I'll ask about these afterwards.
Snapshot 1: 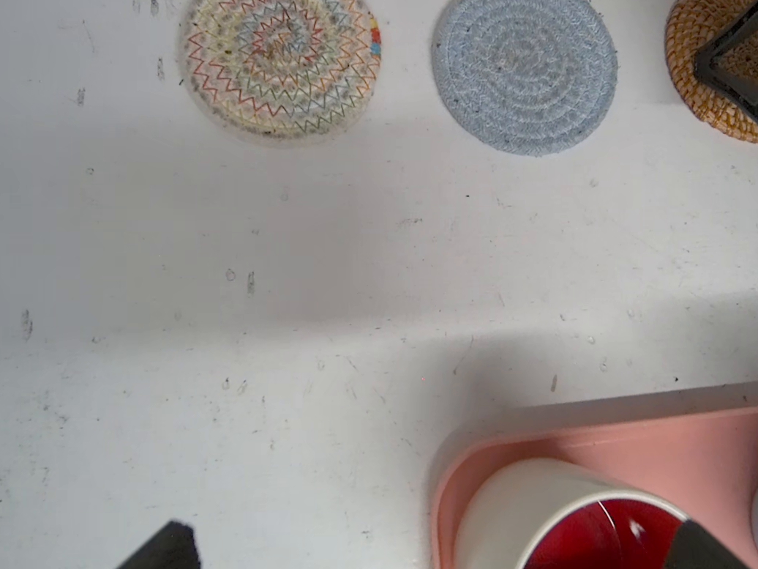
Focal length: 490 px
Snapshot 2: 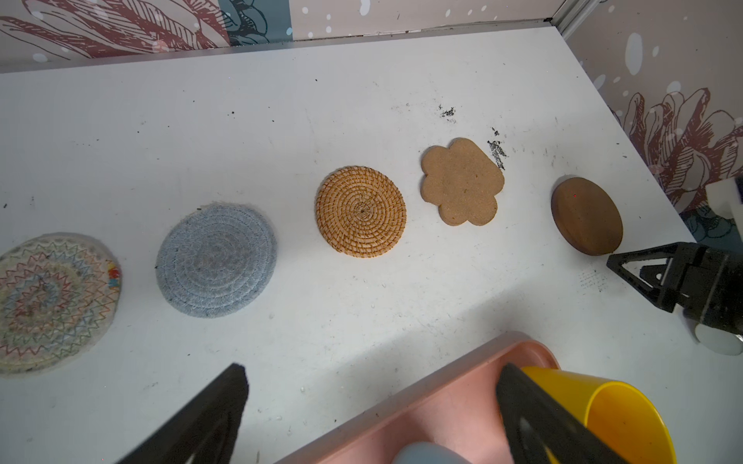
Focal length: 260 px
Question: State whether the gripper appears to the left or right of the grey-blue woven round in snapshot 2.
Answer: Right.

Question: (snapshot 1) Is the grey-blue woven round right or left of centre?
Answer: Right.

